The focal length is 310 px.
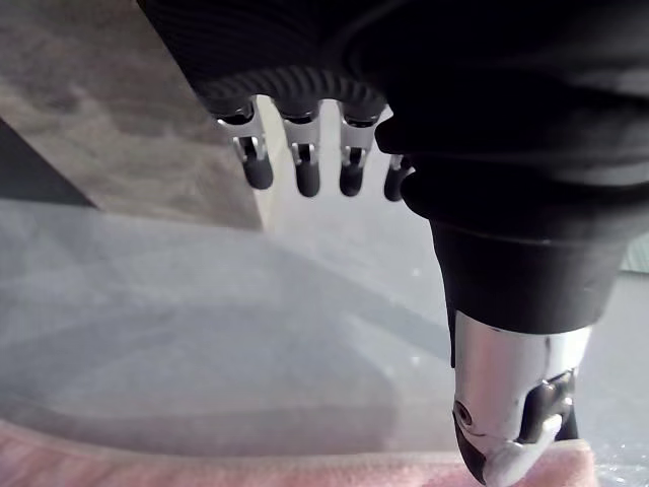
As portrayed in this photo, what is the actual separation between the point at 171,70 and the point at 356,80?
5.17 inches

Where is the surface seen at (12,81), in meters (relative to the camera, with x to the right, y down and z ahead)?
(-0.174, -0.094, 0.163)

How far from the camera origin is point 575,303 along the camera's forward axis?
2.45 inches

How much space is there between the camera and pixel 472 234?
0.062 m

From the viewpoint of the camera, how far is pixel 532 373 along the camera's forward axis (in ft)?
0.247

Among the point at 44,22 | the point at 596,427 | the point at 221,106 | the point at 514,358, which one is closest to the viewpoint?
the point at 514,358

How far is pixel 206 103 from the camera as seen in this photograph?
0.097 meters

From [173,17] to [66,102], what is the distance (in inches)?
6.50

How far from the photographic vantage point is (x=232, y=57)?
72 millimetres

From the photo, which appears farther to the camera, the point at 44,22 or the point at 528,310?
the point at 44,22

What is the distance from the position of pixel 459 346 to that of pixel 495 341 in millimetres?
13

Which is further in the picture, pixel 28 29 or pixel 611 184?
pixel 28 29

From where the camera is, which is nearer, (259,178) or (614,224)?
(614,224)

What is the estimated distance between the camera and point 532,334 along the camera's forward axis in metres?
0.067

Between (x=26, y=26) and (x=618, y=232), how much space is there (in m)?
0.230

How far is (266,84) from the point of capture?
80 millimetres

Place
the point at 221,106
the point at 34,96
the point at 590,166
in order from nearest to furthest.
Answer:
the point at 590,166, the point at 221,106, the point at 34,96

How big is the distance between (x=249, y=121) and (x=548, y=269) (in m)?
0.114

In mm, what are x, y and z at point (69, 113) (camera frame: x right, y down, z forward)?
(-157, -84, 182)

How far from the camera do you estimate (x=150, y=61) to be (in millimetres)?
152

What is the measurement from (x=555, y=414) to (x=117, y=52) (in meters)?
0.227

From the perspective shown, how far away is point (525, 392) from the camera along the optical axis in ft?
0.261

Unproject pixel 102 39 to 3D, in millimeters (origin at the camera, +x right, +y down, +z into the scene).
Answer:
(-107, -100, 142)
